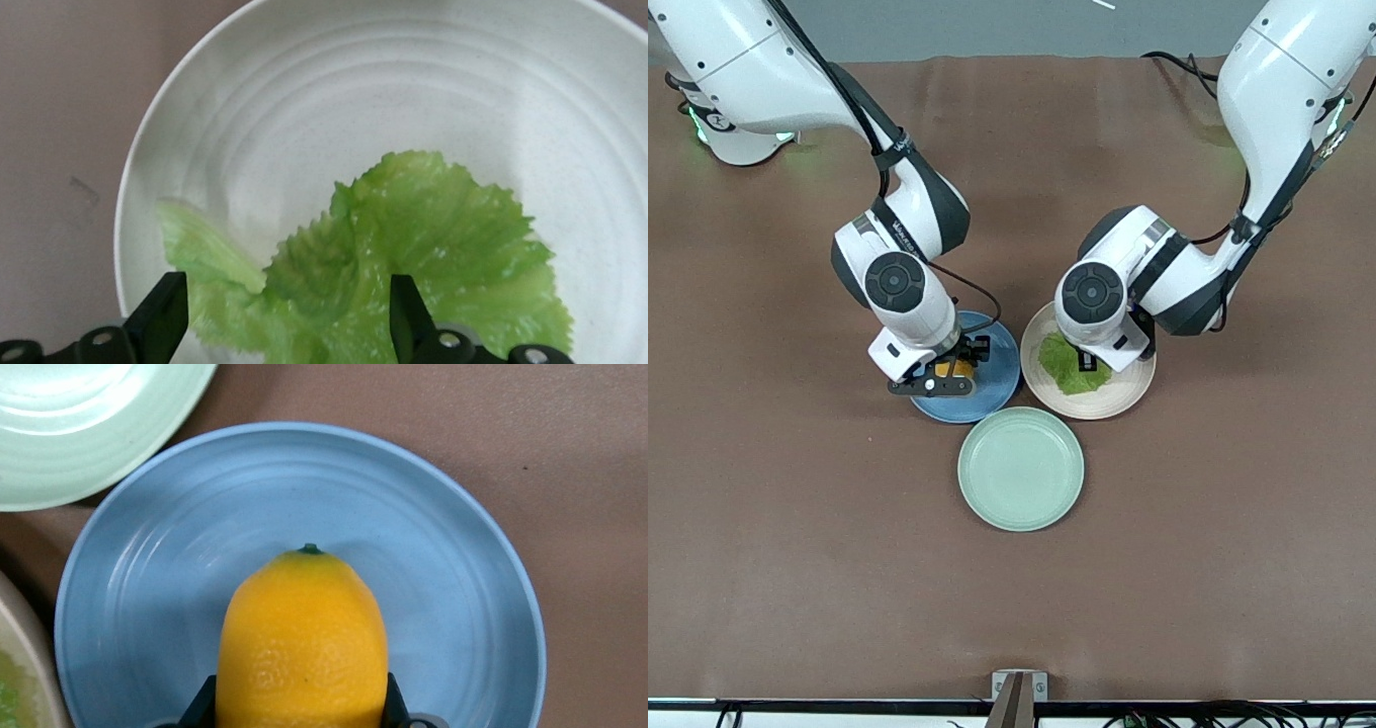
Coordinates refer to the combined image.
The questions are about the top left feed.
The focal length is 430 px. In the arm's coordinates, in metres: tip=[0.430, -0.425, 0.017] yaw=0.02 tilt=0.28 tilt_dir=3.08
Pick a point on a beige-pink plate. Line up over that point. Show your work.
Beige-pink plate: pixel (401, 39)
Going straight down, the gripper lands at: (287, 305)
Gap right in the picture ≈ 0.043 m
Gap up in the picture ≈ 0.100 m
Picture right, in the arm's axes = (cos(yaw), sin(yaw)) = (cos(0.02), sin(0.02)) = (1.000, 0.020)
Picture up, in the arm's axes = (-sin(yaw), cos(yaw)) = (-0.020, 1.000)
Move = gap right * picture right + gap up * picture up = 0.043 * (1.000, 0.020) + 0.100 * (-0.020, 1.000) = (0.041, 0.101) m
New position = tip + move = (0.430, -0.425) + (0.041, 0.101) = (0.471, -0.324) m
Distance to move = sqrt(0.041^2 + 0.101^2) = 0.109 m
Lined up to begin with (within 0.02 m)? 0.109 >= 0.02, so no
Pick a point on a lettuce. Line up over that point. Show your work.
Lettuce: pixel (422, 248)
Going straight down, the gripper lands at: (287, 305)
Gap right in the picture ≈ 0.051 m
Gap up in the picture ≈ 0.025 m
Picture right, in the arm's axes = (cos(yaw), sin(yaw)) = (cos(0.02), sin(0.02)) = (1.000, 0.020)
Picture up, in the arm's axes = (-sin(yaw), cos(yaw)) = (-0.020, 1.000)
Move = gap right * picture right + gap up * picture up = 0.051 * (1.000, 0.020) + 0.025 * (-0.020, 1.000) = (0.050, 0.026) m
New position = tip + move = (0.430, -0.425) + (0.050, 0.026) = (0.480, -0.399) m
Distance to move = sqrt(0.050^2 + 0.026^2) = 0.056 m
Lined up to begin with (within 0.02 m)? 0.056 >= 0.02, so no
